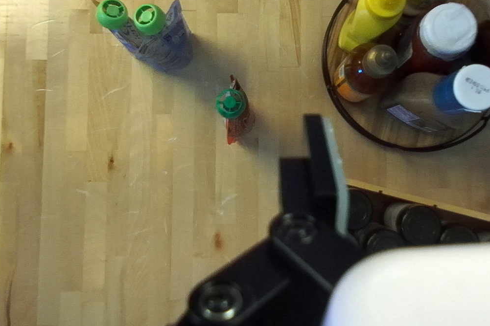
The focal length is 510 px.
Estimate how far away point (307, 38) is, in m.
0.691
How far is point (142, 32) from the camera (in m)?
0.545
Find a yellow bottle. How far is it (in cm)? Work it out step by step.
Location: (381, 2)
Edges: (355, 7), (389, 27)
Size in pixels = √((389 - 355)² + (27 - 7)²) = 39 px
Actual size ≈ 4.2 cm
Distance = focal length × actual size / size in pixels = 510 × 4.2 / 39 = 54.9 cm
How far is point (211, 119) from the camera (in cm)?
68.1
